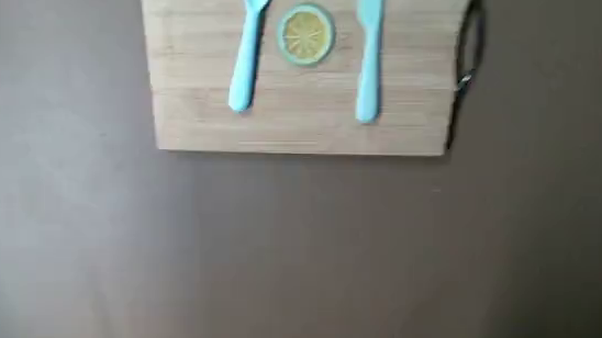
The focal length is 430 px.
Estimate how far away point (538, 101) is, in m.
0.457
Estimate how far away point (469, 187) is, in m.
0.502
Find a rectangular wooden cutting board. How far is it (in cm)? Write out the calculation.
Location: (199, 113)
Edges: (146, 52), (463, 52)
Size in pixels = 463 − 146 = 317 px
Real size ≈ 34.1 cm
Distance from the camera = focal length × real size / size in pixels = 430 × 34.1 / 317 = 46.3 cm
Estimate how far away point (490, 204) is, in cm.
50.8
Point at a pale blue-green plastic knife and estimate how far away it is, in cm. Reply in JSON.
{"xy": [370, 29], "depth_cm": 43.7}
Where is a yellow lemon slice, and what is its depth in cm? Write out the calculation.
Location: (305, 33)
Edges: (278, 35), (334, 35)
Size in pixels = 334 − 278 = 56 px
Real size ≈ 5.9 cm
Distance from the camera = focal length × real size / size in pixels = 430 × 5.9 / 56 = 45.3 cm
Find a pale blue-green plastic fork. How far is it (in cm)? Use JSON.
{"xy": [248, 25], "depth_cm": 44.4}
